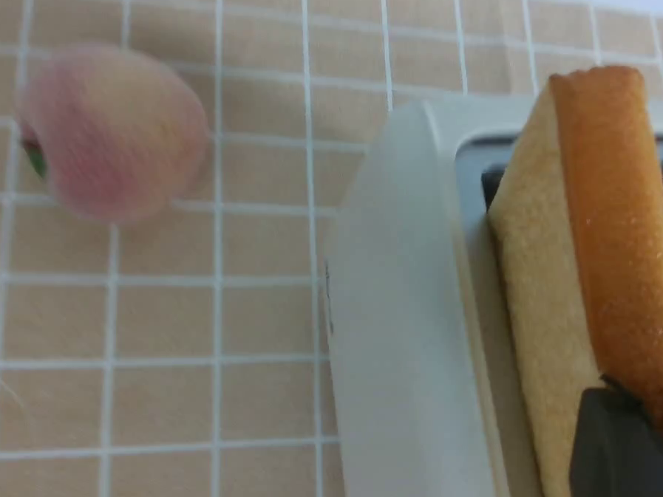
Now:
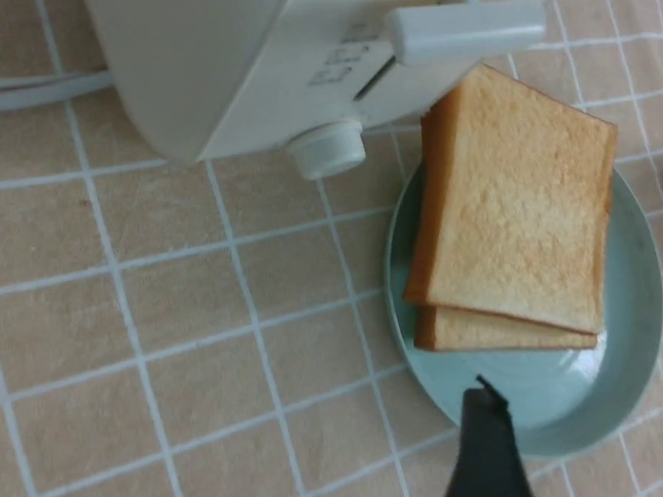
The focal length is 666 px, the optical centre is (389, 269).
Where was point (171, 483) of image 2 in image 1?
out of view
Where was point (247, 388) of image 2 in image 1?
out of view
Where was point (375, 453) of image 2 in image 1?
out of view
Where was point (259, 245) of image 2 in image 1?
out of view
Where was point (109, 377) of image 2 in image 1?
out of view
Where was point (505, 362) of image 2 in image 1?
out of view
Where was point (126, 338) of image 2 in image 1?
out of view
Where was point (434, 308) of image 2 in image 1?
out of view
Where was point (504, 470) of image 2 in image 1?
on the gripper
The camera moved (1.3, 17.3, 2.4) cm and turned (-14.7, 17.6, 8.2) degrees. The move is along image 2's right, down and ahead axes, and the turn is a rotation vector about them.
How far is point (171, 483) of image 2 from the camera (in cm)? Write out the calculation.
Same point in image 1: out of view, so can't triangulate
Depth ≈ 26.7 cm
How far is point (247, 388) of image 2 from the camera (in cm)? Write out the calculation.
Same point in image 1: out of view, so can't triangulate
Depth ≈ 29.1 cm
